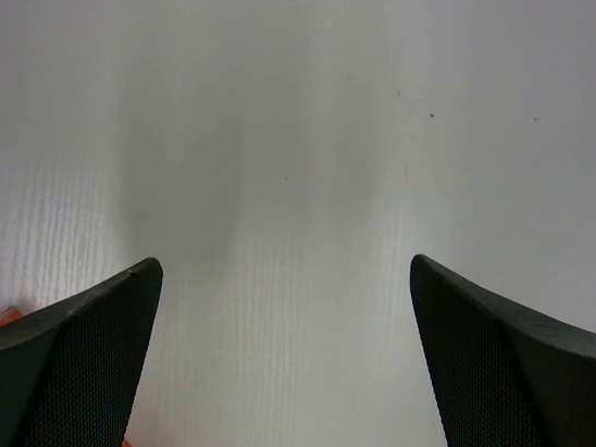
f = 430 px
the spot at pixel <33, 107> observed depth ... 21.4 centimeters
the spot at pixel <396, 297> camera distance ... 29.4 centimeters
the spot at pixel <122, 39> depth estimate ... 22.6 centimeters
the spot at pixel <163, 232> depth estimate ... 24.0 centimeters
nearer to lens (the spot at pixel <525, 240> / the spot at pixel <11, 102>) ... the spot at pixel <11, 102>
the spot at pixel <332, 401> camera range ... 28.2 centimeters
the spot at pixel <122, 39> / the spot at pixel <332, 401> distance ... 25.4 centimeters
